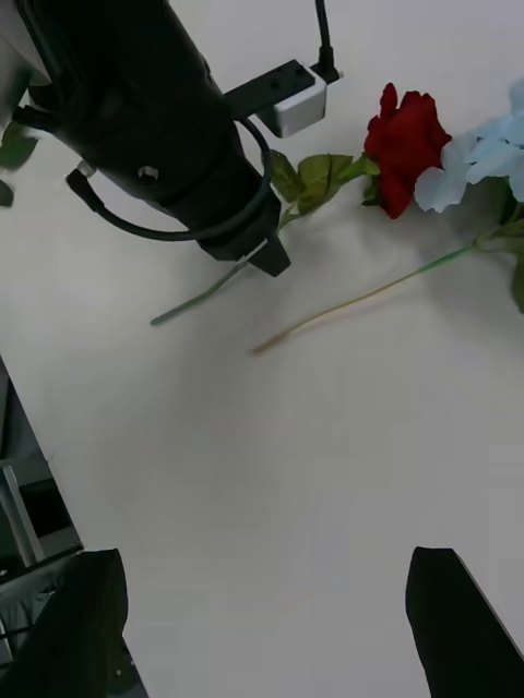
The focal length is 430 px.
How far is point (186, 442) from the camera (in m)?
0.387
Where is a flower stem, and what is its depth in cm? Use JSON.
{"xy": [463, 251], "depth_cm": 35.0}
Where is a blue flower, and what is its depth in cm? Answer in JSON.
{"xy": [439, 190], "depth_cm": 30.7}
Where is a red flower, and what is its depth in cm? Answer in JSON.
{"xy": [403, 144], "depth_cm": 32.1}
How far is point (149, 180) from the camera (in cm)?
24.4
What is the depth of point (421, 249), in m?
0.363
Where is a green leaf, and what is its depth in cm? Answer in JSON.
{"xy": [286, 180], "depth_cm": 36.7}
